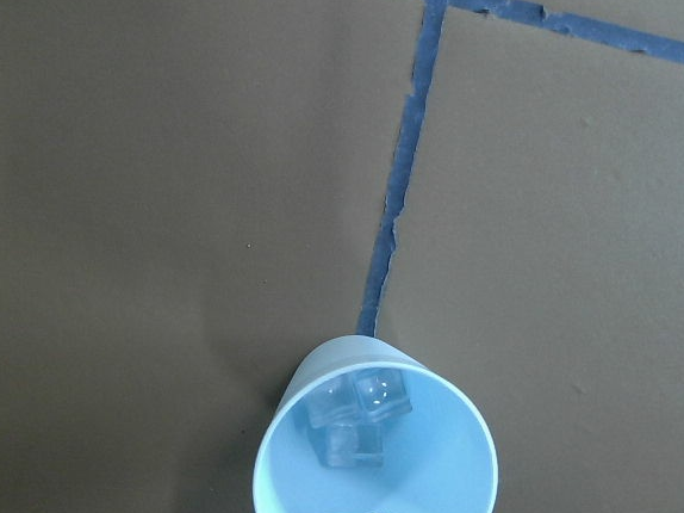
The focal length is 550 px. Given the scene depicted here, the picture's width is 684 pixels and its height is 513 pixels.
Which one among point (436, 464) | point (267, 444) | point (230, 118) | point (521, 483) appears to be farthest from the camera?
point (521, 483)

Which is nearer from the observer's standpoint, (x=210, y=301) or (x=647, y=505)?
(x=210, y=301)

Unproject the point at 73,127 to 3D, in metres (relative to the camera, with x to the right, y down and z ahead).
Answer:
(-0.113, -0.055, 0.235)

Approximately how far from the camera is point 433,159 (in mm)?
248

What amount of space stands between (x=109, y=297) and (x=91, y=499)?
91 mm

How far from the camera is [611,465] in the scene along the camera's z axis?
0.876 ft

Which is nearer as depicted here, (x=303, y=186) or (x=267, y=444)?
(x=267, y=444)

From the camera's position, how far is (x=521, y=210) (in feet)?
0.83

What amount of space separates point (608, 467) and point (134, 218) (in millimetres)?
250

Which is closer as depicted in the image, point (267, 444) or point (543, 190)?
point (267, 444)

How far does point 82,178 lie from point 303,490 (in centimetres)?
15.8

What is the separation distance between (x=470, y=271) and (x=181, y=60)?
6.16 inches

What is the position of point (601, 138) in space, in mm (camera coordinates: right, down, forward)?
(119, -54, 253)

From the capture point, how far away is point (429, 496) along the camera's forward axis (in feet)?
0.68

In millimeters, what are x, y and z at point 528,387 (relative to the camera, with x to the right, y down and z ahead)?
(88, 62, 260)

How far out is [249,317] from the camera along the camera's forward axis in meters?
0.25

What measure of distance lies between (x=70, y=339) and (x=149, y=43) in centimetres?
13.1

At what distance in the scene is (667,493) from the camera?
0.887 feet

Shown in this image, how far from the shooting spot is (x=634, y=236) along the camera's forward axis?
258 mm

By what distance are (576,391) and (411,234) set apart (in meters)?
0.11

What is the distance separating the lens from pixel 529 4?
9.66 inches

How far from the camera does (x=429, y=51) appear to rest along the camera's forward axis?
0.800 feet

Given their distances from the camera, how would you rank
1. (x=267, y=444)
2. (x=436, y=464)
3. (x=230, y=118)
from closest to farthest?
(x=267, y=444) < (x=436, y=464) < (x=230, y=118)
